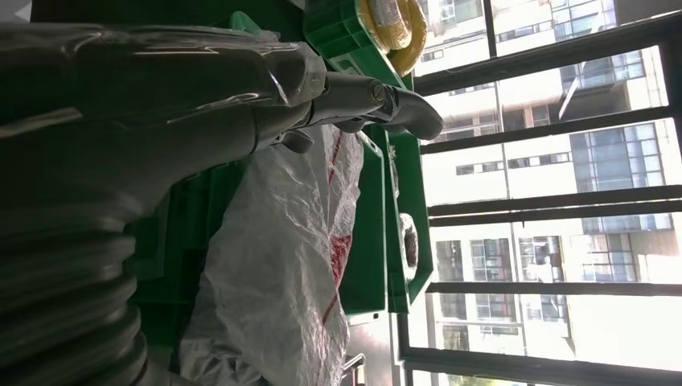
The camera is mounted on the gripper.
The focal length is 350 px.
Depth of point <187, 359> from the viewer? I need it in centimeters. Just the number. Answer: 18.0
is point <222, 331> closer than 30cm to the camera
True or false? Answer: True
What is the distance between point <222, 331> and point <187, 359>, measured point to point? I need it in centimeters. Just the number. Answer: 2.3
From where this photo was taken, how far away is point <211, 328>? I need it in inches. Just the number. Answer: 7.2
